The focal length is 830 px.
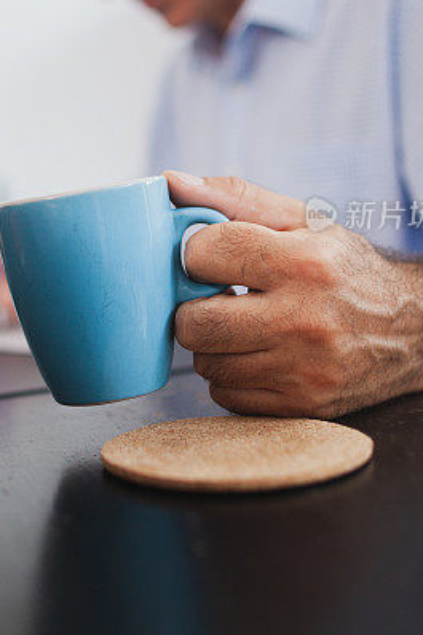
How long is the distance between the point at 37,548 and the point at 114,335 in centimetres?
13

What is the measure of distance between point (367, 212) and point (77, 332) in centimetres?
64

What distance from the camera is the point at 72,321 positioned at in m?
0.40

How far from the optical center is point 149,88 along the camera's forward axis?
6.94 feet

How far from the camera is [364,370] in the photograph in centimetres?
48

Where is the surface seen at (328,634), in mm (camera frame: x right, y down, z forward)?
(31, 85, 241)

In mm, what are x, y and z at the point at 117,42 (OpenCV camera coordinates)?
(-241, -712, 2062)

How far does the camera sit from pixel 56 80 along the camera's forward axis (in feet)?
6.61

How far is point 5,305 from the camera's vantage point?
1.02 meters

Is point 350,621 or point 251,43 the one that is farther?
point 251,43

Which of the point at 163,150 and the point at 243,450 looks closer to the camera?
the point at 243,450

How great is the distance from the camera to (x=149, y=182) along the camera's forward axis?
401 millimetres

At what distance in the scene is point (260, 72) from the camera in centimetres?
116

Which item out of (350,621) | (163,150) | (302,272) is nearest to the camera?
(350,621)

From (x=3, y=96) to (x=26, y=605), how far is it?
6.15 ft

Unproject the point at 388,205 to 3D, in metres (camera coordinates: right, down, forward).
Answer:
(0.21, -0.14, 1.02)

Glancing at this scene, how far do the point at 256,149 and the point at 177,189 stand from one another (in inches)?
29.4

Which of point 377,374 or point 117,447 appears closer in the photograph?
point 117,447

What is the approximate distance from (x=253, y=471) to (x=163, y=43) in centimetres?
193

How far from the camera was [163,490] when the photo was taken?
1.16 feet

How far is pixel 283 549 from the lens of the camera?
0.29 m

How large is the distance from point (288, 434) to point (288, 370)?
5cm

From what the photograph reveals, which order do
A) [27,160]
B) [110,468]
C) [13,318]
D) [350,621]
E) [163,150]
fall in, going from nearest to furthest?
1. [350,621]
2. [110,468]
3. [13,318]
4. [163,150]
5. [27,160]
